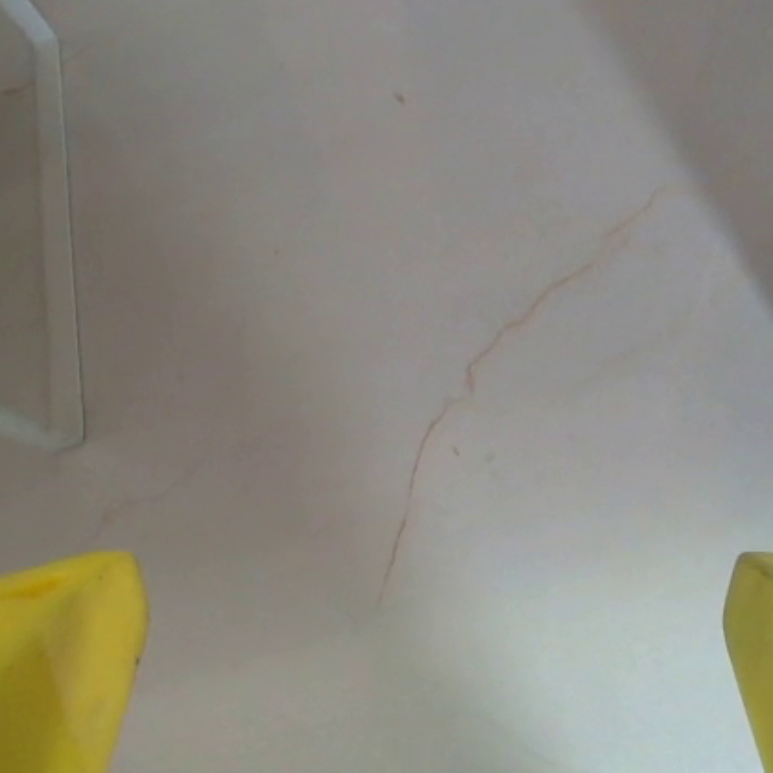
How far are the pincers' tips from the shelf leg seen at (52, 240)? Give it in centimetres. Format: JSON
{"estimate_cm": 27.2}
